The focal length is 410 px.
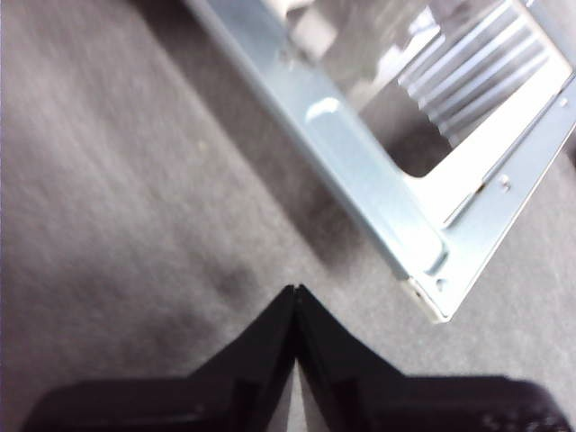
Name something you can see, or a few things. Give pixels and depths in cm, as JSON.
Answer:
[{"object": "table", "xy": [118, 199], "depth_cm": 14.5}]

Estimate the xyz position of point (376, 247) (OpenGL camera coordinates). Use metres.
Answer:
(0.028, -0.011, -0.140)

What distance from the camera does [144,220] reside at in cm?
14.6

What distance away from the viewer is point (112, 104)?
15.7 cm

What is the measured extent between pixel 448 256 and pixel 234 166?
9.3cm

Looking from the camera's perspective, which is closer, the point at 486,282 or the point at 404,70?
the point at 486,282

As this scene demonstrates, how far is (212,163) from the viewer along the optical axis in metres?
0.17

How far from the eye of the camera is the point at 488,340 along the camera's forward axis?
8.47 inches

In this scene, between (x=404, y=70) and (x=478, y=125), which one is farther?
(x=404, y=70)

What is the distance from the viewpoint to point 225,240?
159mm

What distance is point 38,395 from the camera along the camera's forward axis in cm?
11.4

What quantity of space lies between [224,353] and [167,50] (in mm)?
141

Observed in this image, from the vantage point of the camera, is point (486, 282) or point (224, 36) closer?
point (224, 36)

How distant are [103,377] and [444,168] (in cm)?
14.7

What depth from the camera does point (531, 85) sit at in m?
0.25

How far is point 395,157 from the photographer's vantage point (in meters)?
0.23

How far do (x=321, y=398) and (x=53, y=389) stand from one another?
8.2 centimetres

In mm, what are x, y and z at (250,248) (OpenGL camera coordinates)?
(-18, -13, -163)
